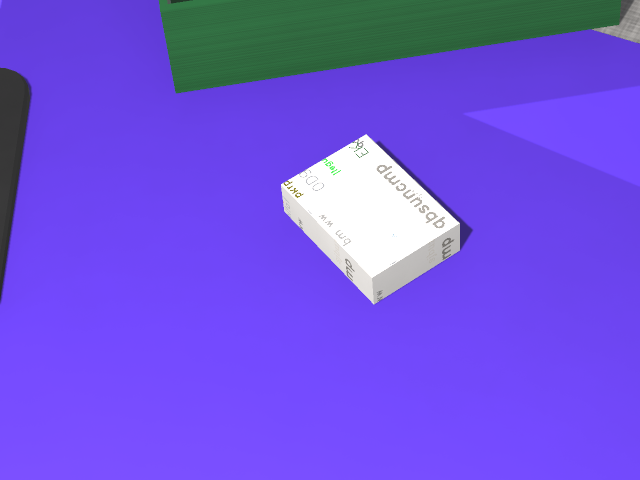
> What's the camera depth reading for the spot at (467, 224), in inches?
42.9
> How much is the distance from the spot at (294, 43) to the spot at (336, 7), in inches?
1.5
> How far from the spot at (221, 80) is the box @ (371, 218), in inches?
6.8
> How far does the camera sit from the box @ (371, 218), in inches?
41.8
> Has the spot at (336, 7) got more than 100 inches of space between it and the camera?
no
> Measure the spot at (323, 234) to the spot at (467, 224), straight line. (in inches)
3.6
